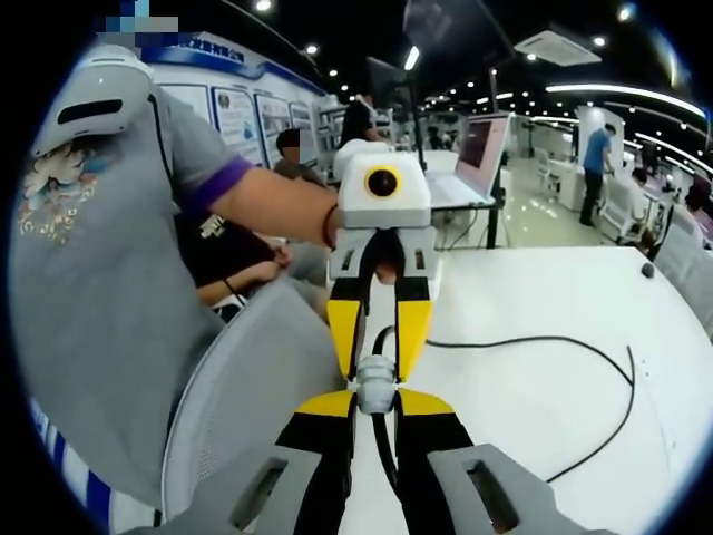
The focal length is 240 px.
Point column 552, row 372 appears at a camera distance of 28 cm.
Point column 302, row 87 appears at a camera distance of 271 cm.
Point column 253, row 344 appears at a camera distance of 27 cm.
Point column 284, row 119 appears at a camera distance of 234 cm.
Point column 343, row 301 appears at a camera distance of 15 cm.
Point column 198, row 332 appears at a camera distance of 24 cm.
